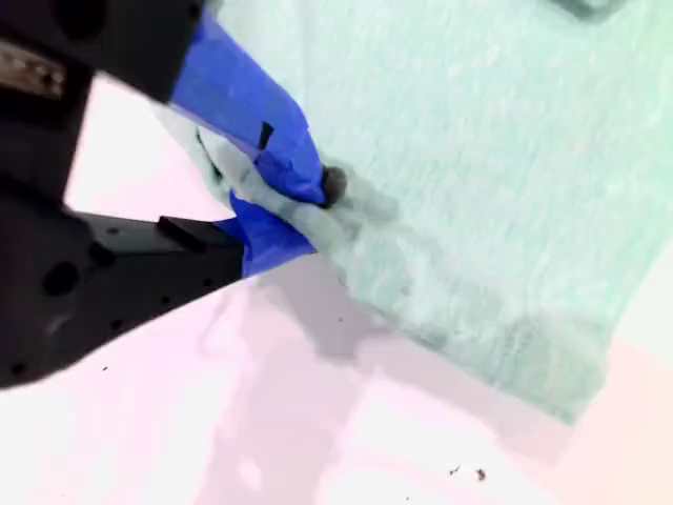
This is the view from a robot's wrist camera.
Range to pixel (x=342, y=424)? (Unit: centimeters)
11.3 cm
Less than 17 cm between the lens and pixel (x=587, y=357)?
Yes
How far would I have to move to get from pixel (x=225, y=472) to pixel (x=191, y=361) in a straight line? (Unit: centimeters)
4.0 cm
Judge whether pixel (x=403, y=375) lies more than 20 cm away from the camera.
No
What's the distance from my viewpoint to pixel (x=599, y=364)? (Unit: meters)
0.077 m
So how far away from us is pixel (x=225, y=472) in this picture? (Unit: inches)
5.4 in
